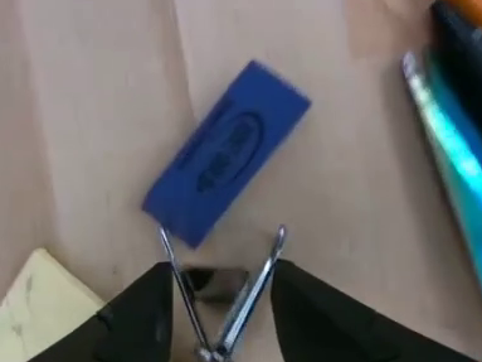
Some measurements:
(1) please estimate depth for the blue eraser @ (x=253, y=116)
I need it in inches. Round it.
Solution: 4 in
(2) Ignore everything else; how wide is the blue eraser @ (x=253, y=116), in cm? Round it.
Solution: 2 cm
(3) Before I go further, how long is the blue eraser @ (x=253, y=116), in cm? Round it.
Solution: 5 cm
